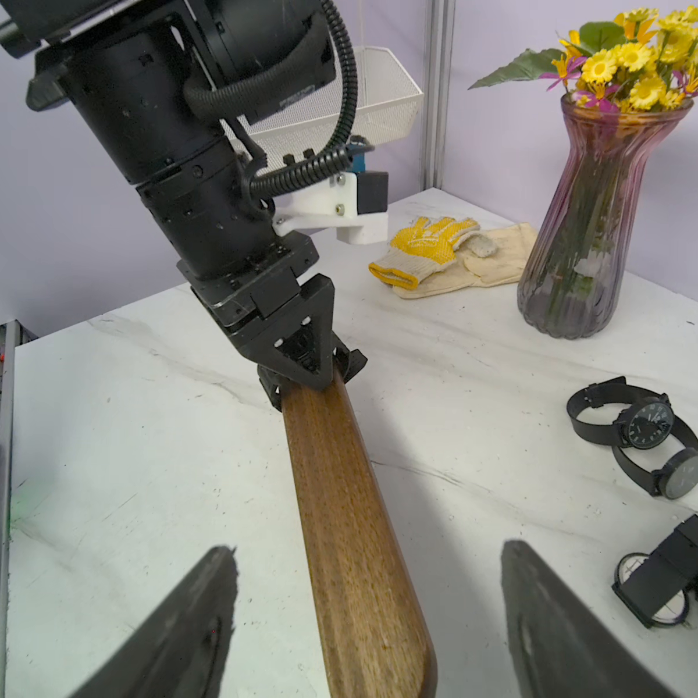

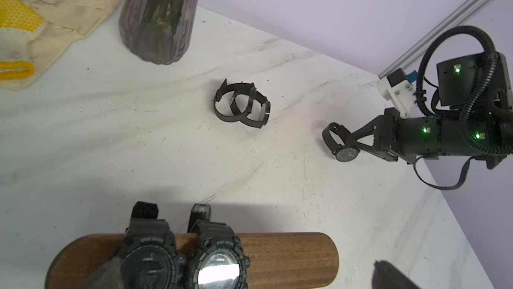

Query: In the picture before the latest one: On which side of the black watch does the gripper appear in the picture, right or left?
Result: Left
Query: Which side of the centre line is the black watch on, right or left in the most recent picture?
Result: Left
